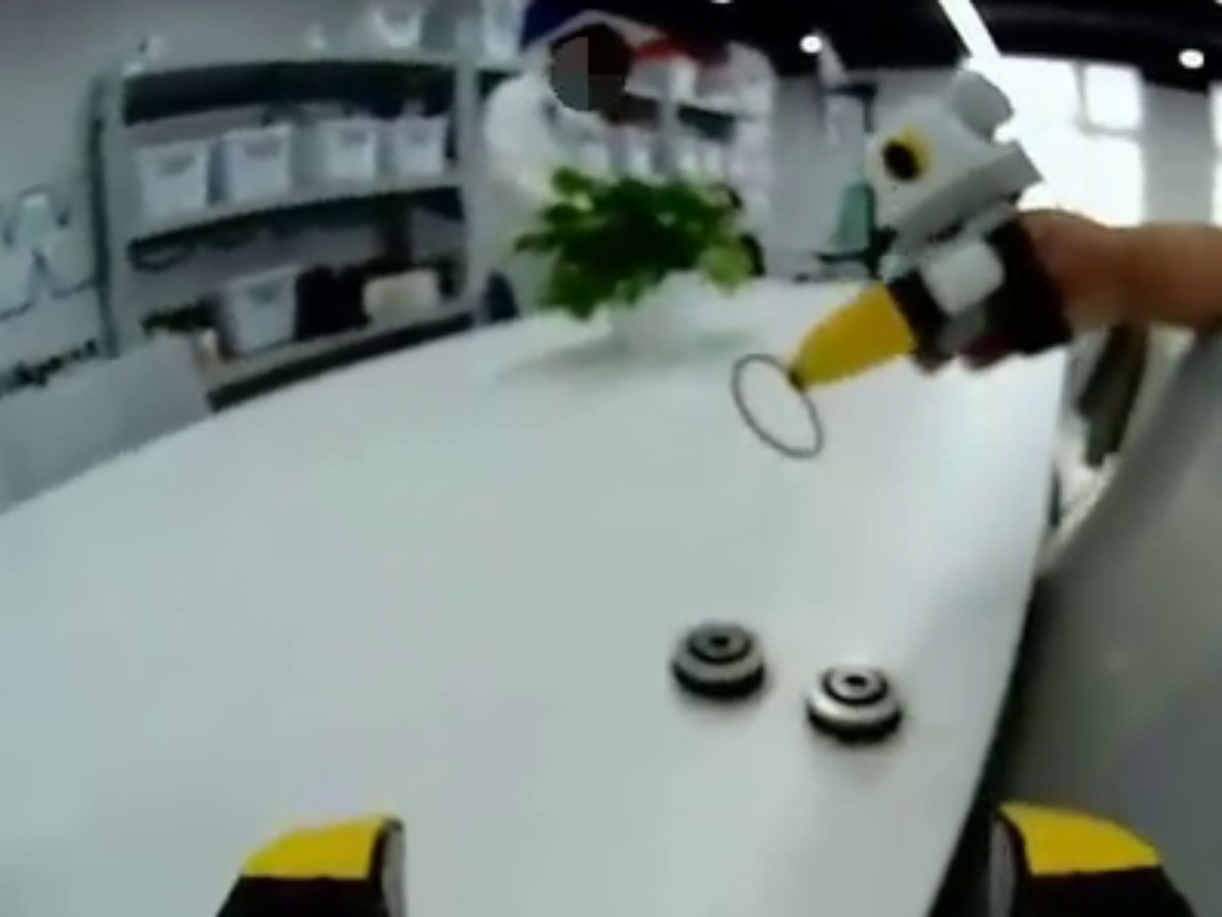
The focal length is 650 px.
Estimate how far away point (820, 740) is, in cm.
26.2
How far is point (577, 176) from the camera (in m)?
0.868
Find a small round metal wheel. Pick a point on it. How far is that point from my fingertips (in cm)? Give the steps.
Where the fingertips would meet: pixel (701, 826), depth ~ 11.6 cm
Small round metal wheel: pixel (718, 656), depth ~ 28.6 cm
Forward = object depth - fingertip depth = 28.6 - 11.6 = 17.0 cm
Right of the fingertips ~ 1.2 cm
Down from the fingertips ~ 0.2 cm
Distance = sqrt(forward**2 + right**2 + down**2) = sqrt(17.0**2 + 1.2**2 + 0.2**2) = 17.0 cm
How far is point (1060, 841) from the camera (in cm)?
8.8
